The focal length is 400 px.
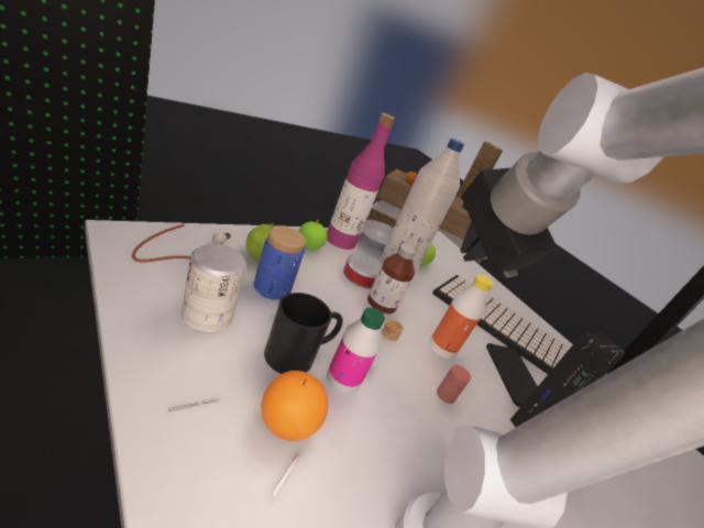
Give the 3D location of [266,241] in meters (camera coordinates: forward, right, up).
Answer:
(0.658, -0.139, 0.037)

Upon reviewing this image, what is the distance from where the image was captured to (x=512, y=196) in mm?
421

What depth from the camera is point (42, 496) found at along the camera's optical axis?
3.759ft

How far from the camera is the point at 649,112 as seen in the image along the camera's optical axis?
0.278 meters

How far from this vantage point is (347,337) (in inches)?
21.33

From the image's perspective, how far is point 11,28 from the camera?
138.9 cm

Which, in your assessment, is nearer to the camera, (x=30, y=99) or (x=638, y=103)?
(x=638, y=103)

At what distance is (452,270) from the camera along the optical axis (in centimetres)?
103.8

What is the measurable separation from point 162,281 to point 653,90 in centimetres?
64.1

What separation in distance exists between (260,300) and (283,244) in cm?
11.3

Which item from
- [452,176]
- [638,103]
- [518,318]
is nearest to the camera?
[638,103]

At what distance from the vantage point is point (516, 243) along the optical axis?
44.2 cm

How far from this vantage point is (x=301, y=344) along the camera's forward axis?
1.763 ft

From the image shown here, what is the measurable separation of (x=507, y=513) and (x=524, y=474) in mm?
50

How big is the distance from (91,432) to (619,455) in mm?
1552

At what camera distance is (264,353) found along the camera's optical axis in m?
0.581

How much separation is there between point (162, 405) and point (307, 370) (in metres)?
0.193

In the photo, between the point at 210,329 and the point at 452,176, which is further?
the point at 452,176

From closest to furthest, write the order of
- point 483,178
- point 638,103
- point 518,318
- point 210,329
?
point 638,103
point 483,178
point 210,329
point 518,318

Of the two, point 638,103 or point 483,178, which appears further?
point 483,178

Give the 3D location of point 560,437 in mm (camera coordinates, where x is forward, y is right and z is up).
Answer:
(279, 144, -120)

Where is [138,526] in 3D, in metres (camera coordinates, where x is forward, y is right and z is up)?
(0.364, -0.193, -0.237)

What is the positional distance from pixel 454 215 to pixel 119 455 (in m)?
2.207
